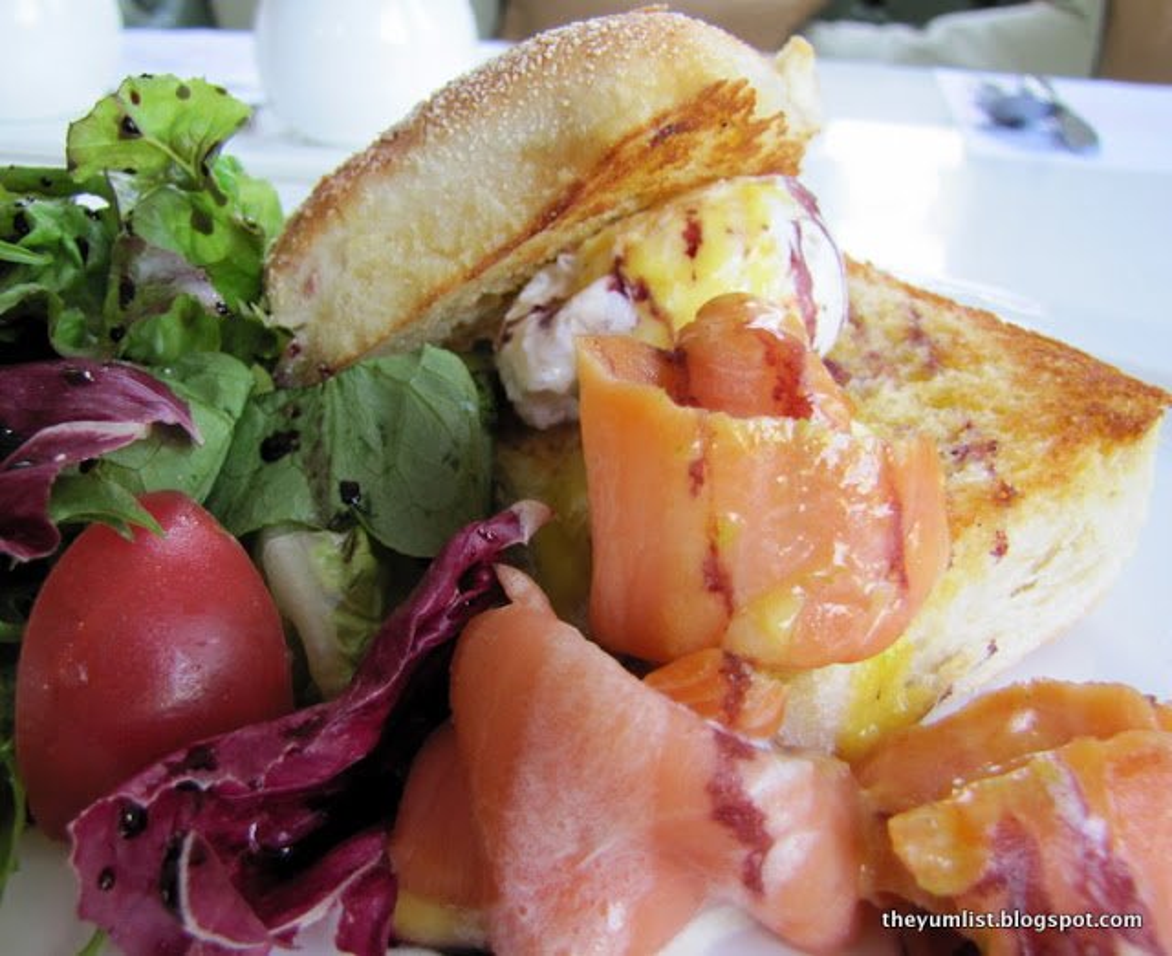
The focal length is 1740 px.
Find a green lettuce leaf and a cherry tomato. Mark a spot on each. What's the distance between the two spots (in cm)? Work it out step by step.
Green lettuce leaf: pixel (365, 455), depth ≈ 23.6 cm
Cherry tomato: pixel (141, 656), depth ≈ 20.2 cm
Difference across the image ≈ 3.2 cm
Depth difference = 23.6 − 20.2 = 3.4 cm
Straight-line distance = √(difference across the image² + depth difference²) = √(3.2² + 3.4²) = 4.7 cm
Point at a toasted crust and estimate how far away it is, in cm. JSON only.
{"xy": [524, 174], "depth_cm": 23.5}
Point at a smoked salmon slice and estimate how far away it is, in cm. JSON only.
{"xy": [748, 500], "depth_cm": 20.1}
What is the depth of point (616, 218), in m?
0.246
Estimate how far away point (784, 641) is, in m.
0.202
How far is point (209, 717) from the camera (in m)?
0.204
